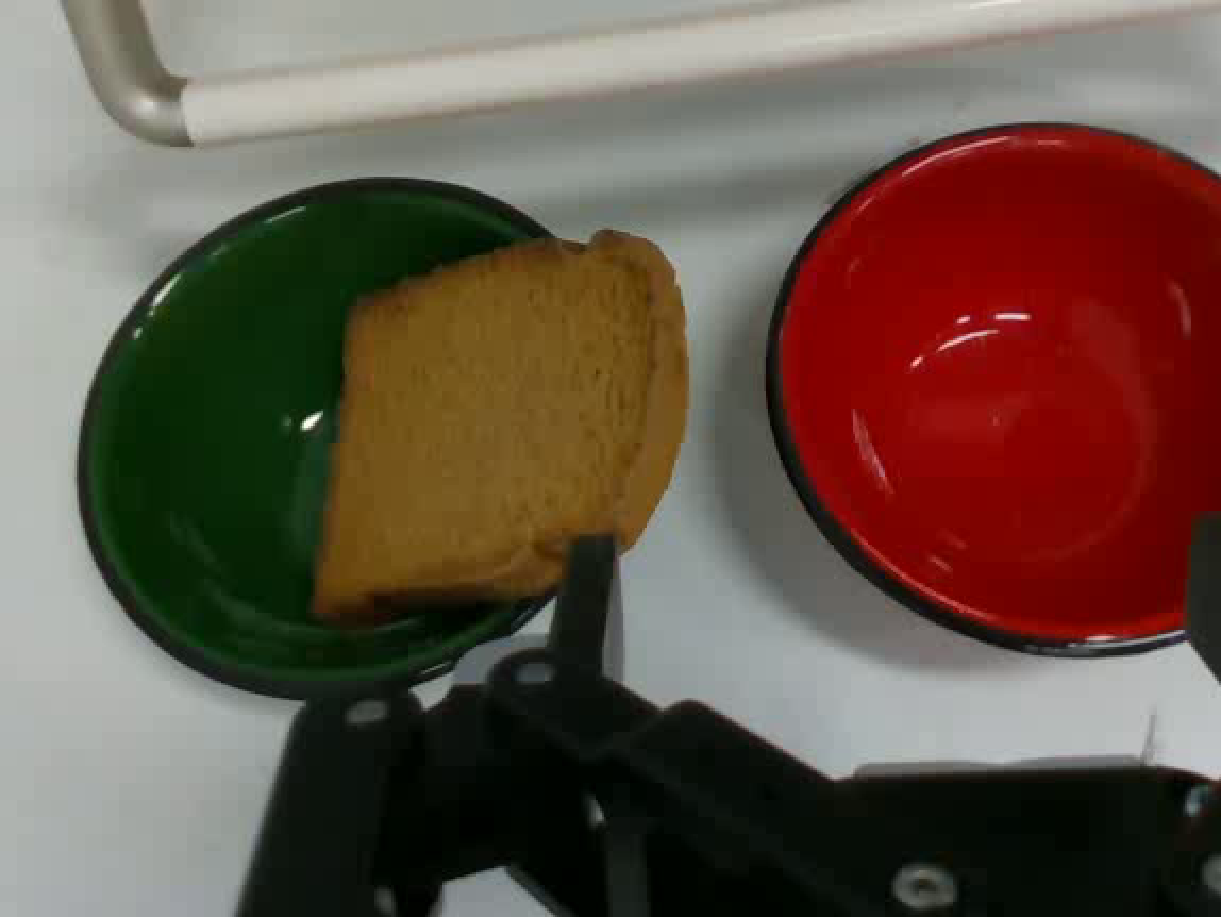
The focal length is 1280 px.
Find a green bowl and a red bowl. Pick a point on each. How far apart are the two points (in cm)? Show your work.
Green bowl: pixel (188, 452), depth ≈ 37.9 cm
Red bowl: pixel (1058, 381), depth ≈ 39.2 cm
Gap in the image plane ≈ 25.9 cm
Depth gap = 39.2 − 37.9 = 1.3 cm
Distance = √(gap in the image plane² + depth gap²) = √(25.9² + 1.3²) = 25.9 cm
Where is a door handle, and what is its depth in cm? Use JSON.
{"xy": [703, 43], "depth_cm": 31.7}
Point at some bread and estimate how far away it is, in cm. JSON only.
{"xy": [500, 424], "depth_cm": 33.8}
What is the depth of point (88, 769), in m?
0.375
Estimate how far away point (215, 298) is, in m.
0.377
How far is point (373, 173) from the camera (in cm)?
44.7
